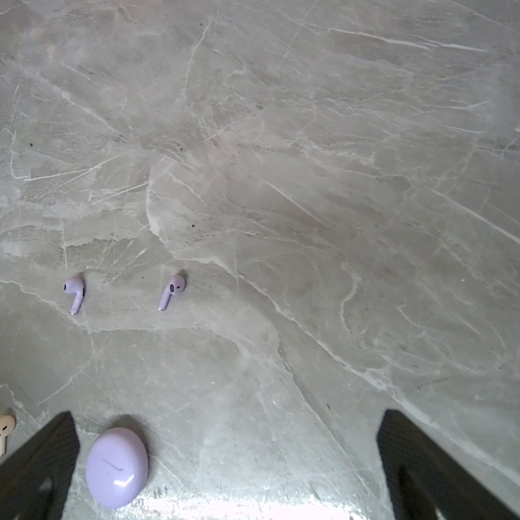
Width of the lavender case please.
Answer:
50 millimeters
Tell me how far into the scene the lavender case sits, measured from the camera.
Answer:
231 millimeters
